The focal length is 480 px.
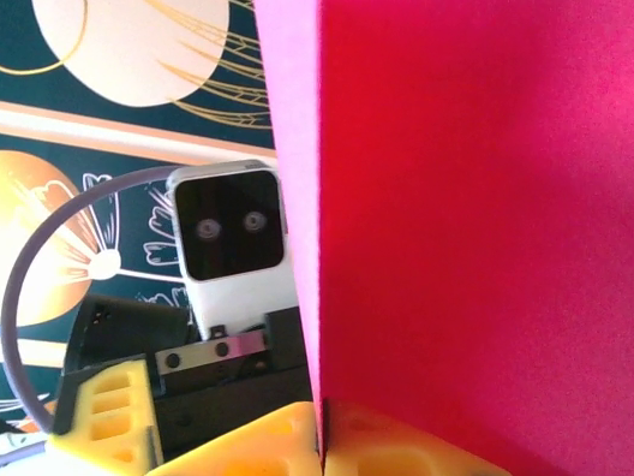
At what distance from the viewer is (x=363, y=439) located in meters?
0.073

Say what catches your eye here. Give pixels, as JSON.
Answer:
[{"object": "magenta paper", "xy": [494, 236]}]

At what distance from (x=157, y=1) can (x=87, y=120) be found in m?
0.185

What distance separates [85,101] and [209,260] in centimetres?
55.8

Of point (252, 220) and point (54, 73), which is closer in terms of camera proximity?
point (252, 220)

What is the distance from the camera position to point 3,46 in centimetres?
60.8

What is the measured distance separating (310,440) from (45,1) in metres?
0.720

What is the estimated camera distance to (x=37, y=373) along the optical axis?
693 millimetres

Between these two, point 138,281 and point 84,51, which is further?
point 138,281

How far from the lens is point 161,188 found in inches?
26.61

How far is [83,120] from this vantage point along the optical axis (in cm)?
64.4

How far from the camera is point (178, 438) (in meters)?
0.180

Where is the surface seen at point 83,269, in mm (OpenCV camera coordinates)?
(-336, 46, 675)

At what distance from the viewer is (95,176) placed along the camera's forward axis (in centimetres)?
66.1

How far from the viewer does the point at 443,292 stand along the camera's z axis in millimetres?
148

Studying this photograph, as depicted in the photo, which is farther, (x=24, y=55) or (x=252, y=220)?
(x=24, y=55)

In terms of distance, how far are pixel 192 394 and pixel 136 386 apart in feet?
0.135

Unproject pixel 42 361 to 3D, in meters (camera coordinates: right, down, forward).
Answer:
(-0.409, 0.183, 0.692)
